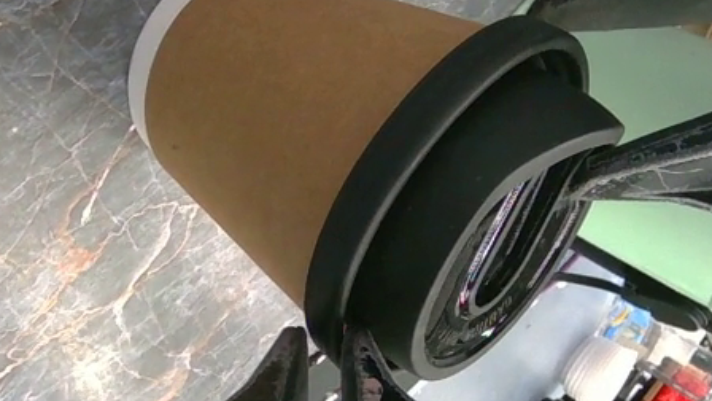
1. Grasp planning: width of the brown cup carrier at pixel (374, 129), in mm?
73 millimetres
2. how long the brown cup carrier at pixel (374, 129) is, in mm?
117 millimetres
